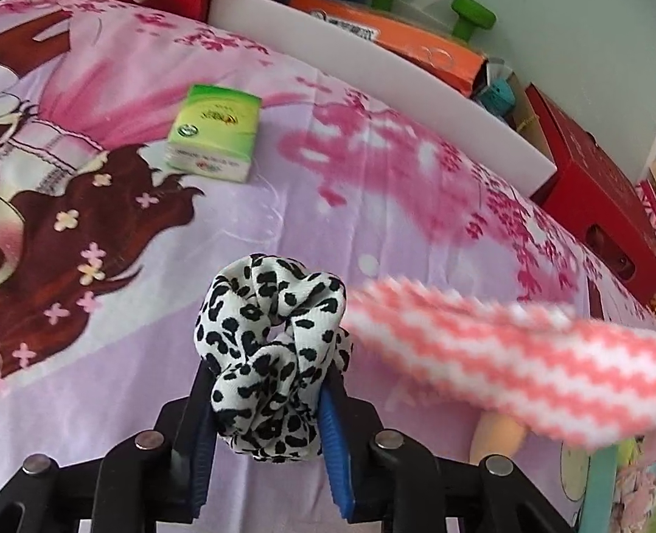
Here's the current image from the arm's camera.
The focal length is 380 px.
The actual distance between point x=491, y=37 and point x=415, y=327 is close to 60.5 cm.
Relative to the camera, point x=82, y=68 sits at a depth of 20.3 cm.
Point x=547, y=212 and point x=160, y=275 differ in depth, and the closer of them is point x=160, y=275.
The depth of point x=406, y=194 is 26.1 cm.
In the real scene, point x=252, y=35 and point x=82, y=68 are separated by 18.2 cm, point to point.
